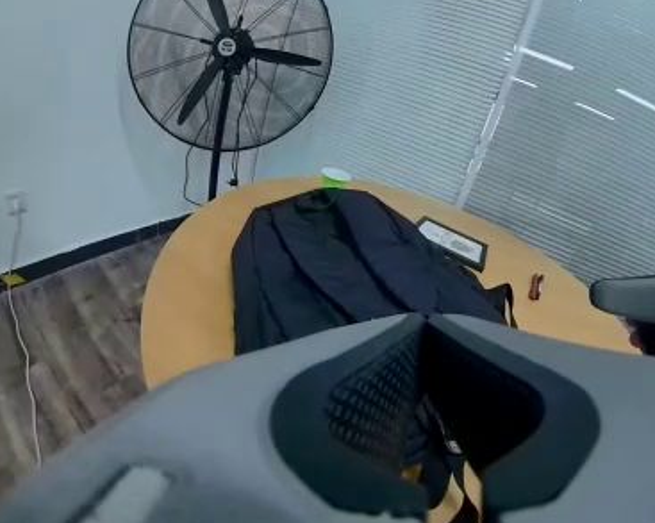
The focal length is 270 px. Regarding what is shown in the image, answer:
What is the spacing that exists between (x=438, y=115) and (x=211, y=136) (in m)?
0.931

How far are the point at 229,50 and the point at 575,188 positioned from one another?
1.338m

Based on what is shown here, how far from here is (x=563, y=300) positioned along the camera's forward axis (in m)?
0.495

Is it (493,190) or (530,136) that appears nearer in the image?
(530,136)

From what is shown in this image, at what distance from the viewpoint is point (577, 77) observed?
504 mm

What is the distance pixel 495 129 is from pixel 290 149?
953mm

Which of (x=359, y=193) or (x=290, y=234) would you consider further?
(x=359, y=193)

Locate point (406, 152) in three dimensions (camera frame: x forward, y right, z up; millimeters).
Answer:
(978, 298, 429)

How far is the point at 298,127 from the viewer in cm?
120.3

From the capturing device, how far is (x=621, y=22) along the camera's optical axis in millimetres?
305

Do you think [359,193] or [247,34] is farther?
[247,34]

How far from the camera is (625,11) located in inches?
10.78

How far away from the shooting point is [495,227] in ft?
2.635

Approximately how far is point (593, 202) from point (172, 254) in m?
1.211

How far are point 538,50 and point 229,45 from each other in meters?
1.097

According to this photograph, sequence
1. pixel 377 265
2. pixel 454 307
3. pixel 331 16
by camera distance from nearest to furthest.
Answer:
pixel 454 307, pixel 377 265, pixel 331 16

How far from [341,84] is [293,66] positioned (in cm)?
22.7

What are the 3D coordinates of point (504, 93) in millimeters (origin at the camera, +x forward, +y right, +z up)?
(678, 599, 579)

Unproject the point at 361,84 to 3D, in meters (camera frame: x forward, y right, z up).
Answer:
(0.960, 0.103, 0.722)

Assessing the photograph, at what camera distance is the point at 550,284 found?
55.1 centimetres

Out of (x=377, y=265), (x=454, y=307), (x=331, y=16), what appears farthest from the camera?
(x=331, y=16)

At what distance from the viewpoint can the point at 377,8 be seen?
0.784 m

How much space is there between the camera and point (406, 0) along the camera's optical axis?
2.334 feet
